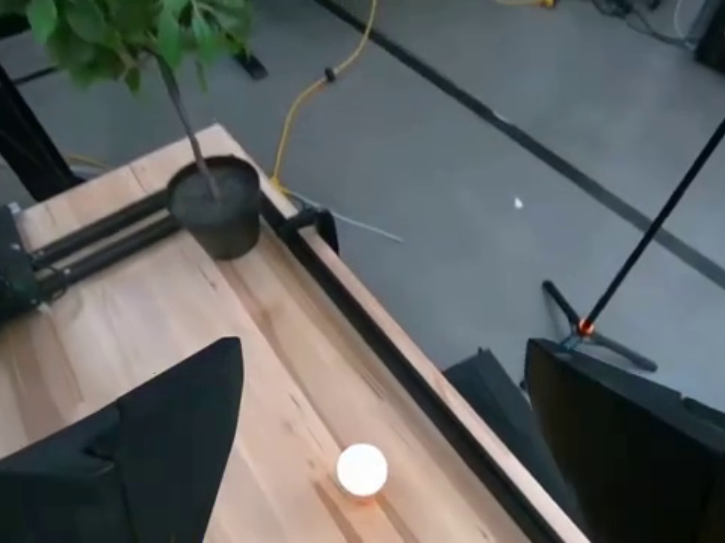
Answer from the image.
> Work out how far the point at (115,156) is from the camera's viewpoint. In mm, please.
Around 2075 mm
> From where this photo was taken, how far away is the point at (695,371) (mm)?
Around 1456 mm
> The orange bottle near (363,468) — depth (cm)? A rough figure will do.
Around 44 cm
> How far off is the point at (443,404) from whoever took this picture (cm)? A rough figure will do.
Around 53 cm
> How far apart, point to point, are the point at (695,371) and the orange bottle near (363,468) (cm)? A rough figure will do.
Around 141 cm
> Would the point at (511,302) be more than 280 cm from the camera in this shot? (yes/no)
No
